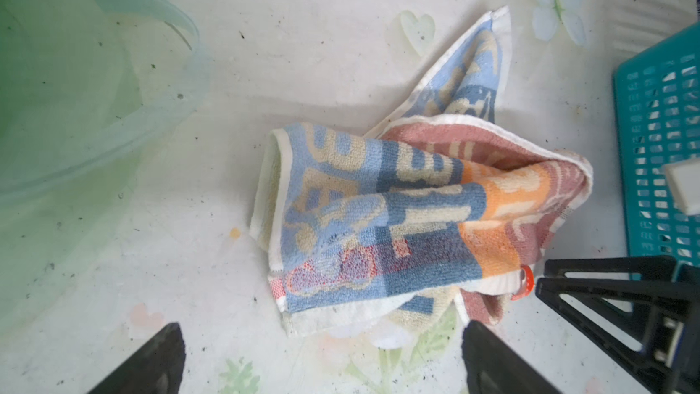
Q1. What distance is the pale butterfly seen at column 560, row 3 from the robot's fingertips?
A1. approx 0.385 meters

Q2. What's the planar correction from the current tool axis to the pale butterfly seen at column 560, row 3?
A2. right 0.249 meters; up 0.108 meters

